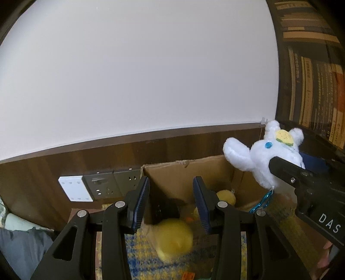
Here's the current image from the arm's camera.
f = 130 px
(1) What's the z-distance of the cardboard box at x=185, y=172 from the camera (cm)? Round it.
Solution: 29 cm
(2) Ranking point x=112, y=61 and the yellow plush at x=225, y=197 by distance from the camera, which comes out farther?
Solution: The yellow plush at x=225, y=197
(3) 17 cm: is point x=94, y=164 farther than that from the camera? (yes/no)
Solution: Yes
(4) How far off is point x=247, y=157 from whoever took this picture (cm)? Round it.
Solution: 13 cm
